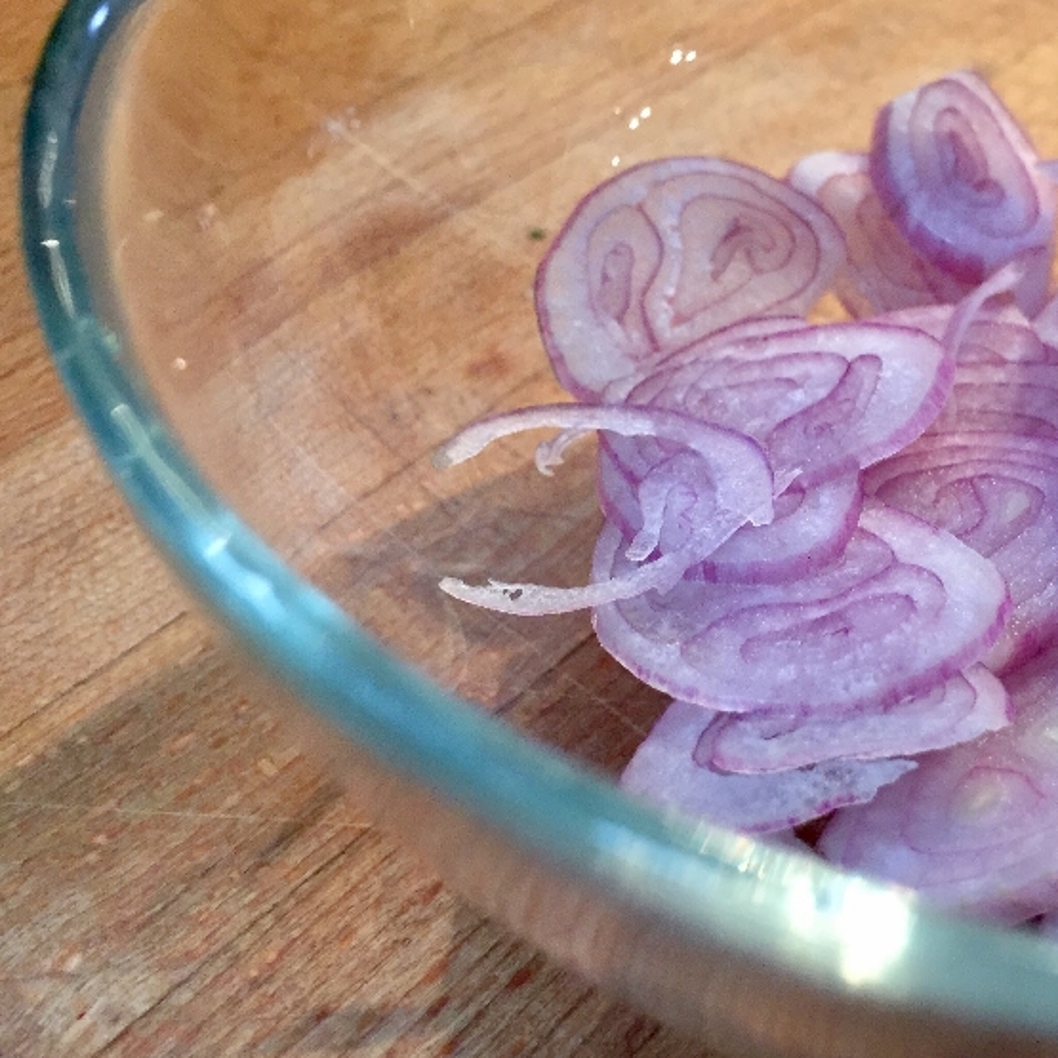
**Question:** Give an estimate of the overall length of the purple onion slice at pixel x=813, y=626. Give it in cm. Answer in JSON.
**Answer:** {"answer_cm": 3.3}

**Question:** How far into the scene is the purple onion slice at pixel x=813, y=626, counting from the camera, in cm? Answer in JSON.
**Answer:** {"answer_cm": 16.5}

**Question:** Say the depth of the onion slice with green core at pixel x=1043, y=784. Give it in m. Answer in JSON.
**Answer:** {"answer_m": 0.158}

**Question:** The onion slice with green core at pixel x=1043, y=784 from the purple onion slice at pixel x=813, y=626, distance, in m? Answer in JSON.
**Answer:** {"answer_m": 0.023}

